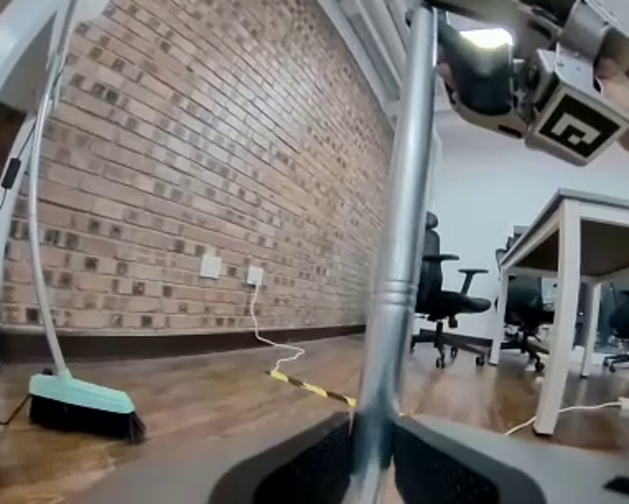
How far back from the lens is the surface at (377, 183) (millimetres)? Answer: approximately 2387 millimetres
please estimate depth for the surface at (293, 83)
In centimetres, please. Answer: approximately 136.9 centimetres
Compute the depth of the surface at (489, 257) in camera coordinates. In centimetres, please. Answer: approximately 213.7 centimetres
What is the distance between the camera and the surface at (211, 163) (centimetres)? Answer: approximately 102.4 centimetres
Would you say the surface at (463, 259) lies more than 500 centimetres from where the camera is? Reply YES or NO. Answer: NO
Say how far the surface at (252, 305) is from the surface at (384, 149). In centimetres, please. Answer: approximately 210.9 centimetres
